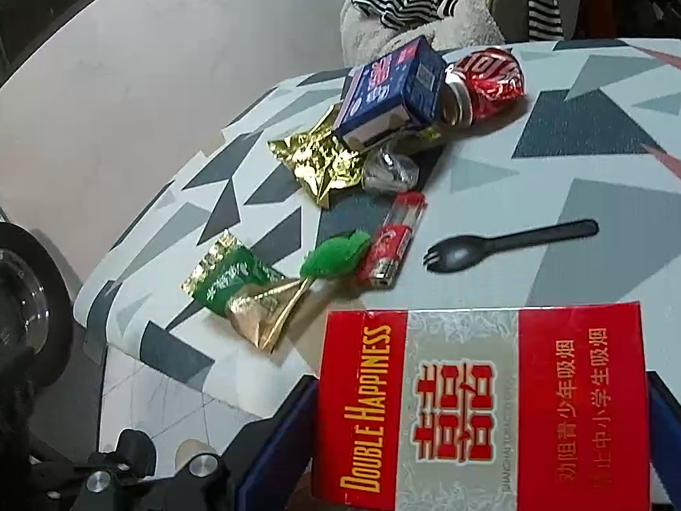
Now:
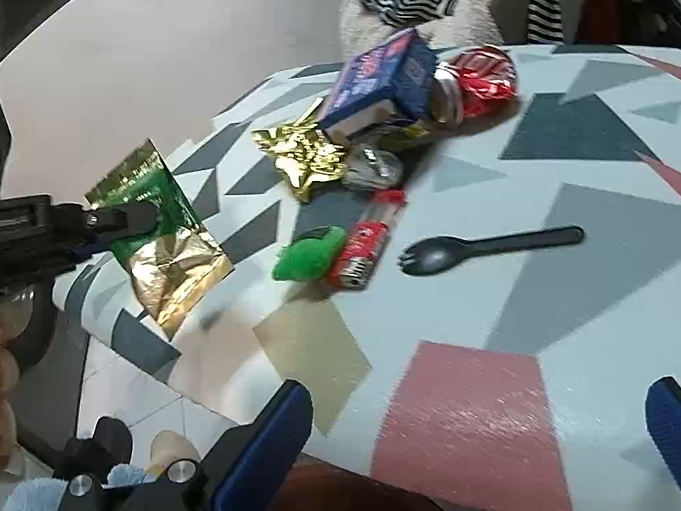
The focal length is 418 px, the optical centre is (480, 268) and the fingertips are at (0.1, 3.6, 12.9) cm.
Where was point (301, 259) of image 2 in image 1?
[329, 255]
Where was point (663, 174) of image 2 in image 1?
[669, 165]
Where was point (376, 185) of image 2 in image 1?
[395, 188]
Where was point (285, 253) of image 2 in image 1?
[311, 255]
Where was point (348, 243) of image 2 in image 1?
[373, 245]
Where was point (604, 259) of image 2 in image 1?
[619, 249]
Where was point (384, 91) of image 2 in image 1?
[397, 97]
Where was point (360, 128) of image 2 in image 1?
[375, 134]
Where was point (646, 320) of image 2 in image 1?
[659, 305]
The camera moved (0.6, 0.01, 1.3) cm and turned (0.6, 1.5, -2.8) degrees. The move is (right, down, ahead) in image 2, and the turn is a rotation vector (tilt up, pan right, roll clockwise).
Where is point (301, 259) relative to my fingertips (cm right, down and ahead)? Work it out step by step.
In image 1: (329, 255)
Lens distortion: too large to triangulate
Depth ≈ 21.5 cm
Right of the camera ≈ -9.9 cm
Down from the camera ≈ -0.5 cm
From the fingertips = (right, down, depth) - fingertips = (-9.9, -0.5, 21.5) - (0.1, 3.6, 12.9) = (-10.0, -4.1, 8.6) cm
Between the fingers? no
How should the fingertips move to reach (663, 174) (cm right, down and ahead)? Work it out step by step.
In image 1: (669, 165)
Lens distortion: too large to triangulate
Depth ≈ 25.9 cm
Right of the camera ≈ 12.4 cm
Down from the camera ≈ -6.4 cm
From the fingertips = (right, down, depth) - fingertips = (12.4, -6.4, 25.9) - (0.1, 3.6, 12.9) = (12.3, -10.0, 13.0) cm
Between the fingers? no
